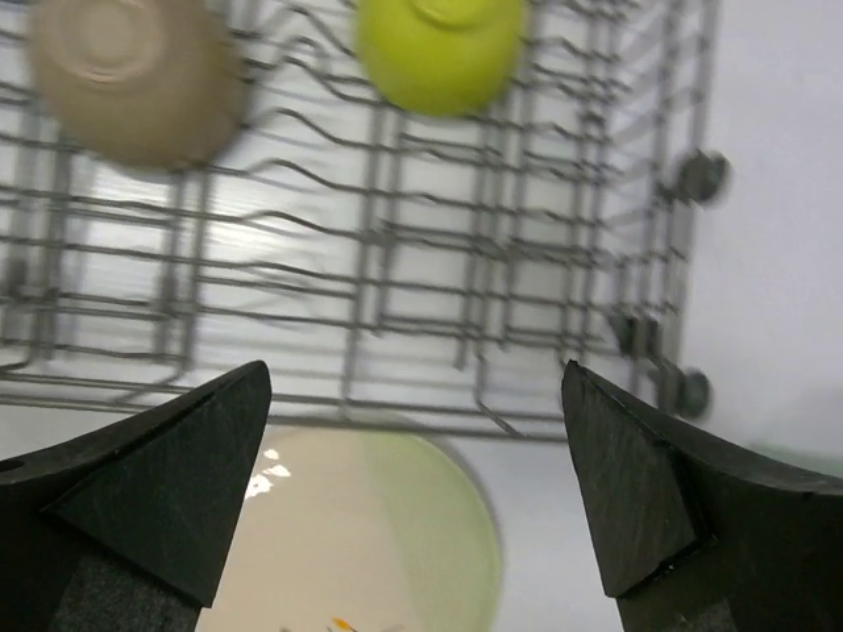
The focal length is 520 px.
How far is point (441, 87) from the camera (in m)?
0.31
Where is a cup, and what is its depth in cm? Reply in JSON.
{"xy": [141, 82], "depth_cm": 25.7}
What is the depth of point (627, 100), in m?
0.36
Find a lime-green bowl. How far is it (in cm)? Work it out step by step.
Location: (440, 58)
Endpoints: (358, 57), (516, 57)
Apparent span = 516 - 358 = 158 px
Real span ~ 9.7 cm
Distance from the camera = focal length * real span / apparent span = 520 * 9.7 / 158 = 31.9 cm
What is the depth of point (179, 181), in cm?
31.9
